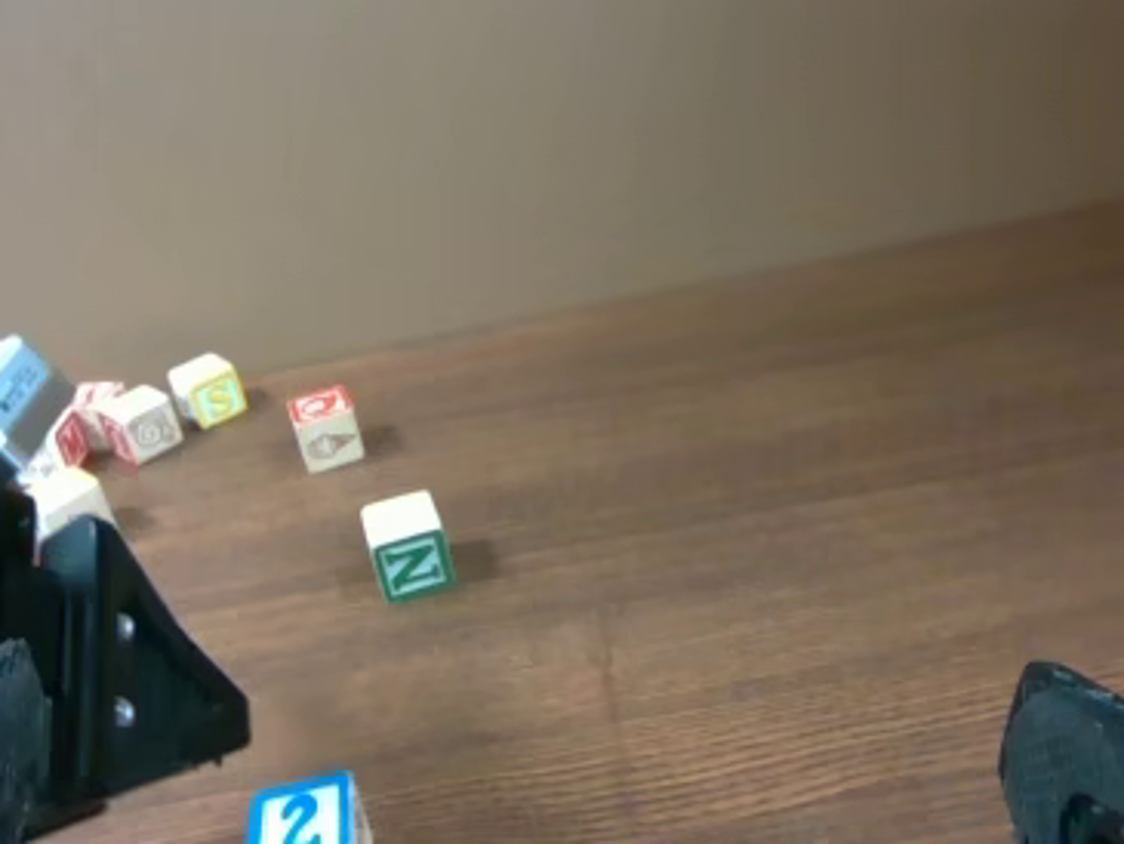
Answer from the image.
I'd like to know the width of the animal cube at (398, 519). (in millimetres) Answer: 30 mm
